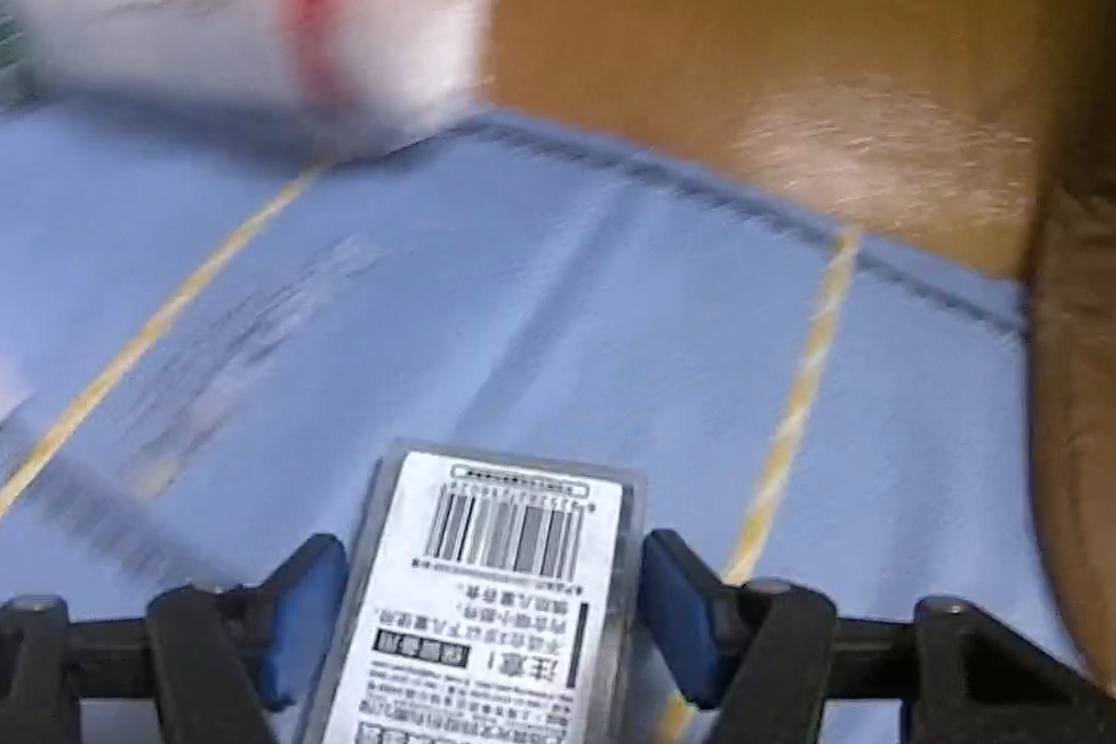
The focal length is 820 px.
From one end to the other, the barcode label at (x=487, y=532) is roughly 2.7 cm.
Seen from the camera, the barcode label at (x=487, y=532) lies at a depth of 14.3 cm.
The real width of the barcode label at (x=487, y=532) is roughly 1.4 cm.
